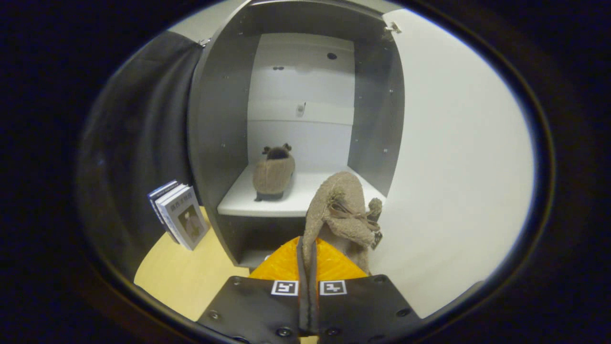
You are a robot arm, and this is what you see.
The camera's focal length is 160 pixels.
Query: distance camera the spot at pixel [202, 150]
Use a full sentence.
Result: The spot at pixel [202, 150] appears at a camera distance of 0.183 m.
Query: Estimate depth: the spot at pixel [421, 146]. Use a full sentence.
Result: From where the picture was taken, the spot at pixel [421, 146] is about 0.199 m away.
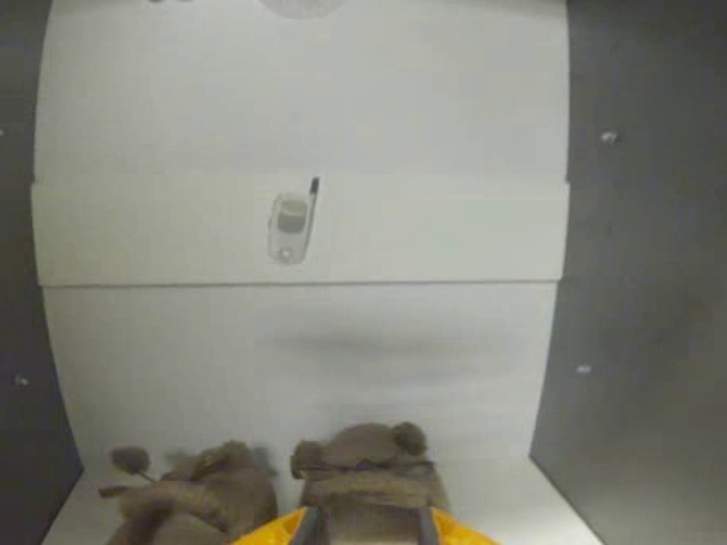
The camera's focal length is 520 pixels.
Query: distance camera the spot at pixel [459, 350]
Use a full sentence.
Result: The spot at pixel [459, 350] appears at a camera distance of 0.342 m.
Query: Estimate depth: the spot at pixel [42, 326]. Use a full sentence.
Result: From where the picture was taken, the spot at pixel [42, 326] is about 0.293 m away.
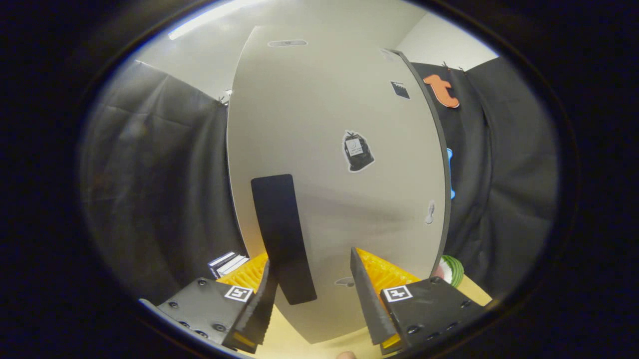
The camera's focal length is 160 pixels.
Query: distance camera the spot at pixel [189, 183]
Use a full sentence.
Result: The spot at pixel [189, 183] appears at a camera distance of 0.593 m.
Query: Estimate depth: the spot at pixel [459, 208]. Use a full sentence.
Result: From where the picture was taken, the spot at pixel [459, 208] is about 0.589 m away.
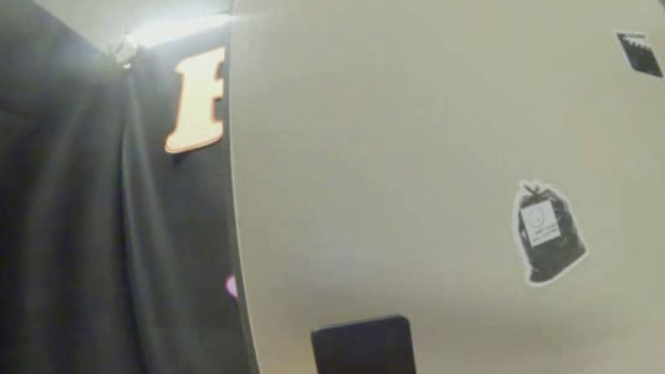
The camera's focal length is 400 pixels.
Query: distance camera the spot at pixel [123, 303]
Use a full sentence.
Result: The spot at pixel [123, 303] appears at a camera distance of 0.759 m.
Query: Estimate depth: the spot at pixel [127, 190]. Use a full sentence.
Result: From where the picture was taken, the spot at pixel [127, 190] is about 0.834 m away.
